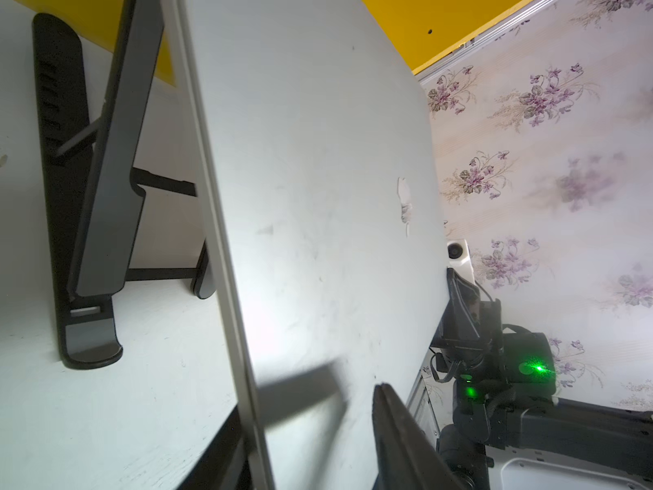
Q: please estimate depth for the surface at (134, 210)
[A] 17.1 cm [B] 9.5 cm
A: [A]
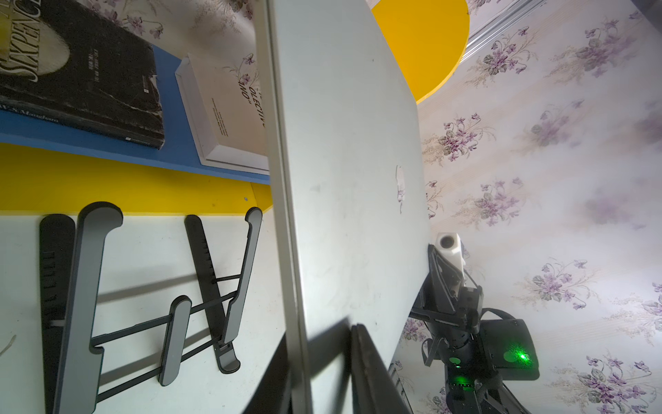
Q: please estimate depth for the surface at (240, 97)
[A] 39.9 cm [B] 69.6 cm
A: [A]
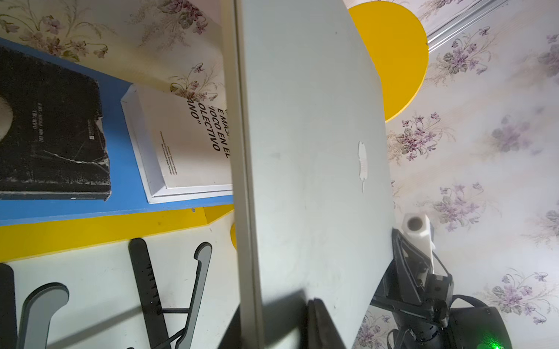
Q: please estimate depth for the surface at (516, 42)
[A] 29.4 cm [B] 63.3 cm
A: [B]
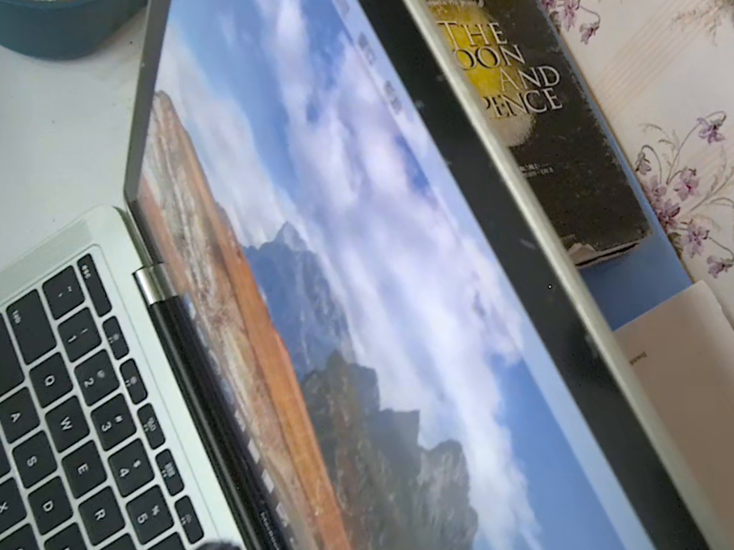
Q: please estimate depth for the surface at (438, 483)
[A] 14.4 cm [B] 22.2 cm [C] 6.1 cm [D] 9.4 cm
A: [A]
